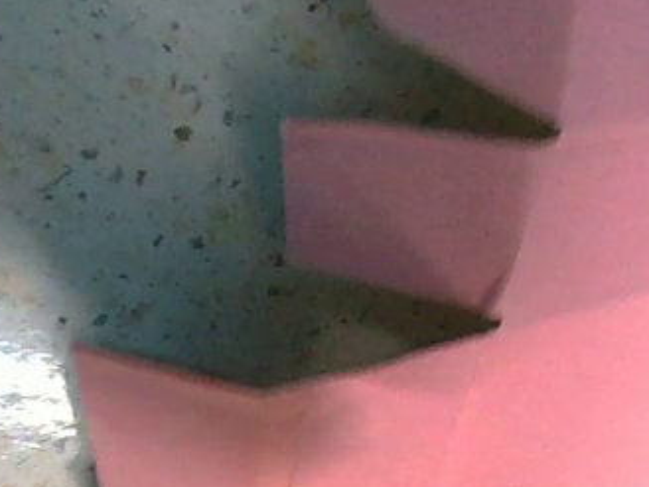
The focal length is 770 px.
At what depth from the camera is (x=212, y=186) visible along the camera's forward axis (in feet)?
0.38

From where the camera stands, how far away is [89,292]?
114 millimetres

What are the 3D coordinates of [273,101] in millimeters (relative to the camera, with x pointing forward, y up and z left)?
(113, 20, 7)

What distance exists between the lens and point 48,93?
99 mm

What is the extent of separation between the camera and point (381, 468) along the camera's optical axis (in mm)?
116

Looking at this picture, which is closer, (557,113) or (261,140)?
(557,113)

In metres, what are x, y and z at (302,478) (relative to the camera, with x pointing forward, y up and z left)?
(0.113, -0.035, 0.003)

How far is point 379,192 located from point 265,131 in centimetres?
2.1

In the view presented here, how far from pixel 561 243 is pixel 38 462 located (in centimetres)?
8.6

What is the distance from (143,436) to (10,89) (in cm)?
5.3

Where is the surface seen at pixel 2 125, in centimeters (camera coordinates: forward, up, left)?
(9.8, 1.4, 3.9)

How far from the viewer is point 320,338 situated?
139 millimetres

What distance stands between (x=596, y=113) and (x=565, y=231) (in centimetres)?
1.6

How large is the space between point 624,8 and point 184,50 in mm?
56

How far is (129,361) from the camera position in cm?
11.6

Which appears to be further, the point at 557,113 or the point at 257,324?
the point at 257,324

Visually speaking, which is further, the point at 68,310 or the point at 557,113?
the point at 68,310

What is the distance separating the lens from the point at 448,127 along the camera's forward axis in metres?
0.13

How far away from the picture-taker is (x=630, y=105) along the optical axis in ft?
0.32

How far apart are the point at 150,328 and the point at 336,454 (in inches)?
1.37

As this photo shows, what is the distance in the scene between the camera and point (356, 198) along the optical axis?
0.354 ft
